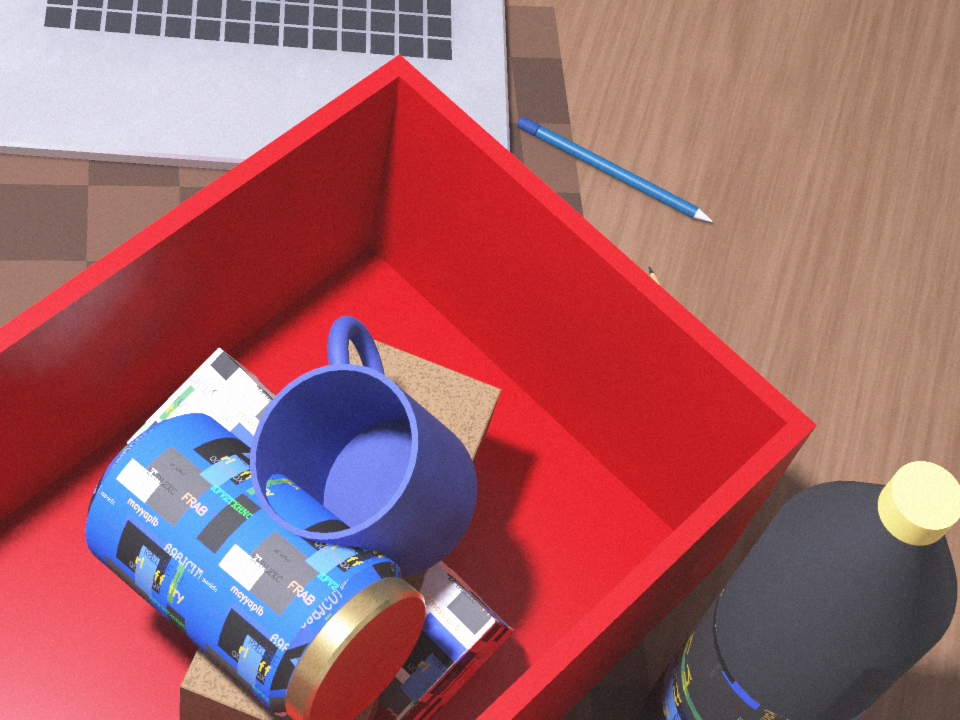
> I'd like the distance from the camera to point <428, 9>. Answer in cm. Number only.
117.6
> How much farther into the scene does the pen located at <611, 169> lie than the bottle located at <823, 606>, in cm? Number only.
40.2
> distance from camera to the mug located at <367, 457>, in cm? Number only.
88.3
